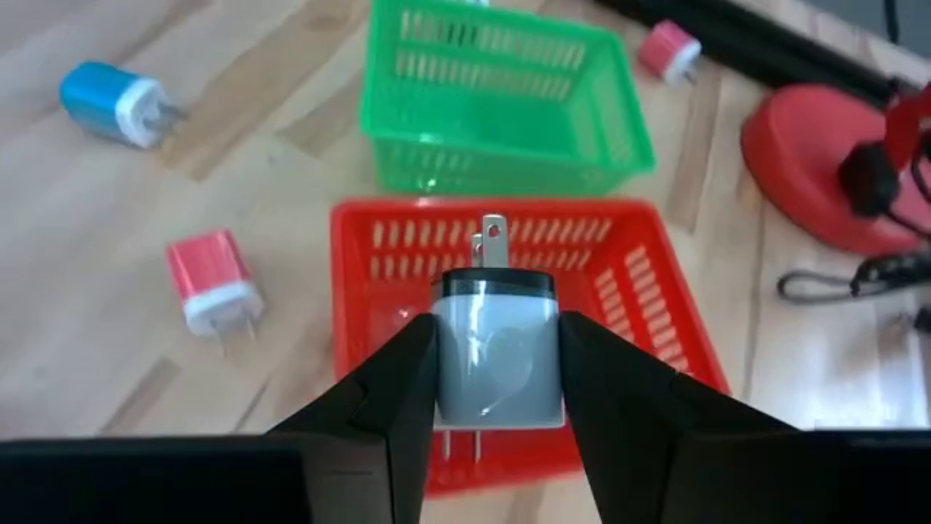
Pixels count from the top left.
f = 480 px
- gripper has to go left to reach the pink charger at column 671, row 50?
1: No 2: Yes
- 1: No
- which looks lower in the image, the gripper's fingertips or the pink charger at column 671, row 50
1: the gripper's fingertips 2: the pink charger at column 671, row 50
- 1: the gripper's fingertips
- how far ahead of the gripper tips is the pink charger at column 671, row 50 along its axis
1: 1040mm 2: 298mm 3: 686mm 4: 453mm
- 2: 298mm
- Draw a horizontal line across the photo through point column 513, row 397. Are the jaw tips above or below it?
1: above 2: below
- 1: above
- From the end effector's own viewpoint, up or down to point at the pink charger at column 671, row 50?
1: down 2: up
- 2: up
